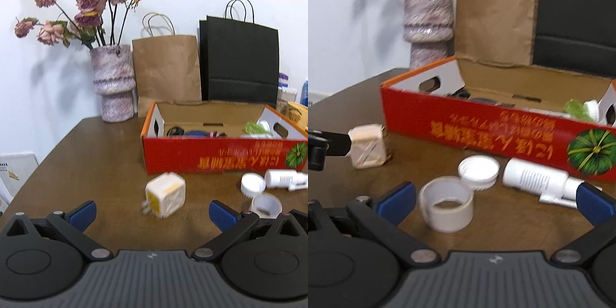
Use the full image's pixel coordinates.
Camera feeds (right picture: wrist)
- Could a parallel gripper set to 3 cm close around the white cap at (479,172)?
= No.
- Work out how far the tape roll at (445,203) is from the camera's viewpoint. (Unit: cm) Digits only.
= 22.1
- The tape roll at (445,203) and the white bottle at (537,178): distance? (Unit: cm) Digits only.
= 9.0
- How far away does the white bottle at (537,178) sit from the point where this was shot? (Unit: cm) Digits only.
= 22.9
